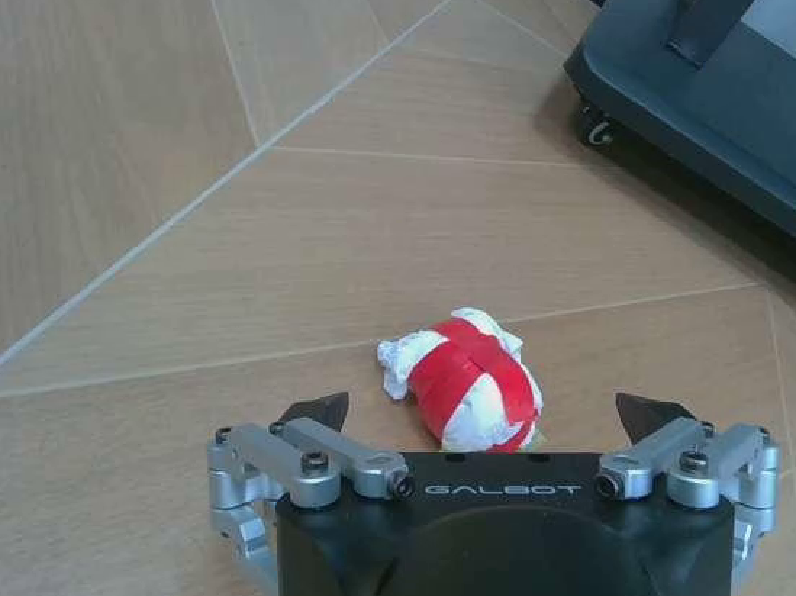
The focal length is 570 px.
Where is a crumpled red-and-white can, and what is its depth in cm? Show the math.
Location: (466, 380)
Edges: (418, 409), (524, 364)
Size in the image = √((524 − 418)² + (409 − 364)²) = 115 px
True size ≈ 5.2 cm
Depth = focal length × true size ÷ size in the image = 570 × 5.2 ÷ 115 = 25.8 cm
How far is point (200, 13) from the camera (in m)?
0.38
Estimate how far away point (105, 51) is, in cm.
32.2
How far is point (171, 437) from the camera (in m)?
0.22
